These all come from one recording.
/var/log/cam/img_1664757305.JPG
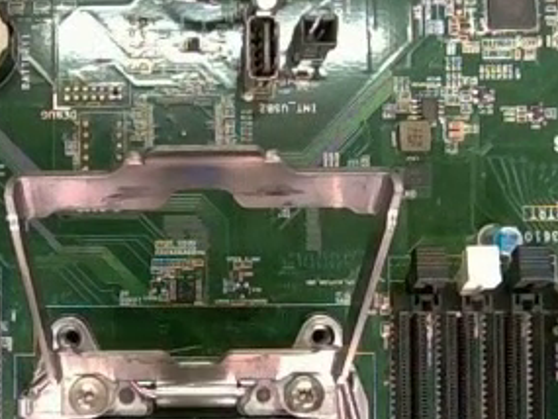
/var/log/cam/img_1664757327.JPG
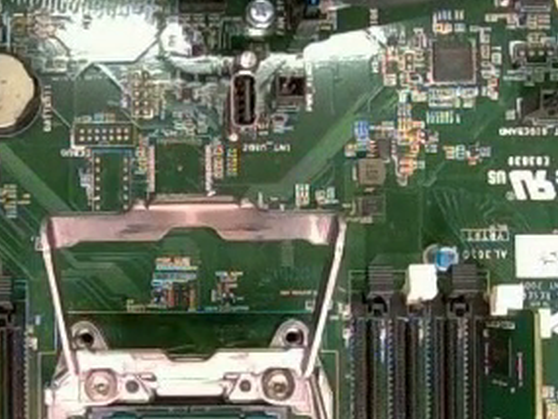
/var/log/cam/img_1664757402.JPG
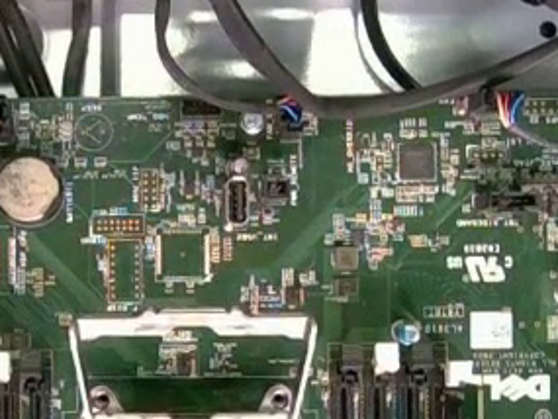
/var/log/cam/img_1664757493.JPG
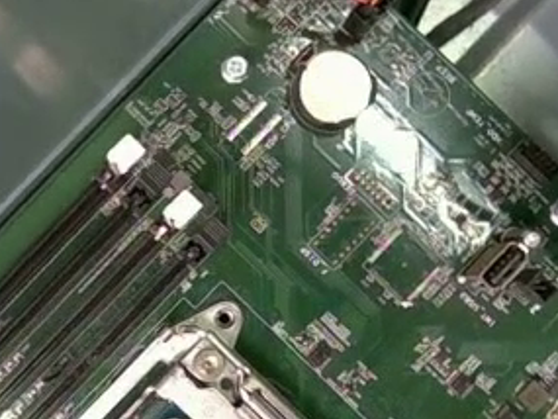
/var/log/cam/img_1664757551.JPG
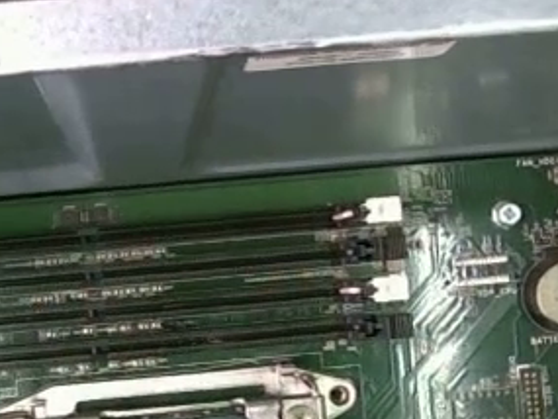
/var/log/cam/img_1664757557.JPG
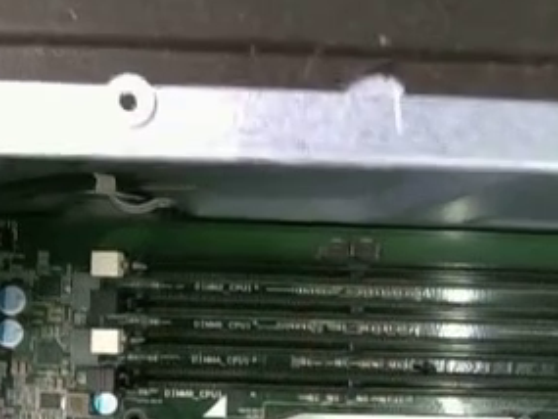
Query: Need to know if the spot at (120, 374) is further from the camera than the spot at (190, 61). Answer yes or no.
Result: yes
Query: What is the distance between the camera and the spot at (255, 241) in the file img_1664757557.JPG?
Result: 222 millimetres
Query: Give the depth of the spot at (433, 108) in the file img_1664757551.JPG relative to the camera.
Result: 165 millimetres
